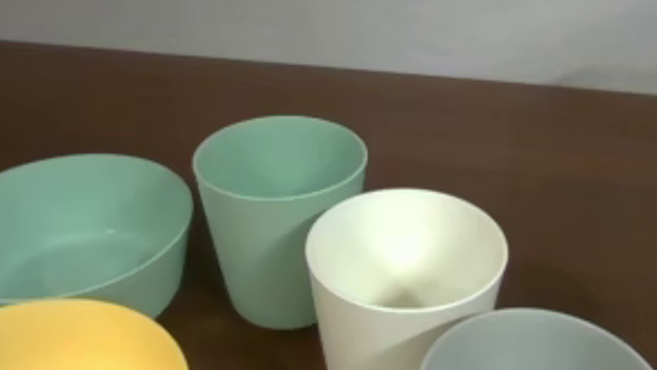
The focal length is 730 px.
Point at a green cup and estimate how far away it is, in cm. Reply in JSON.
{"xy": [277, 168], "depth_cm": 37.2}
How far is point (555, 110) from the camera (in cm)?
58.0
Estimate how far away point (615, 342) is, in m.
0.236
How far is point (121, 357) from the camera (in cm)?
29.0
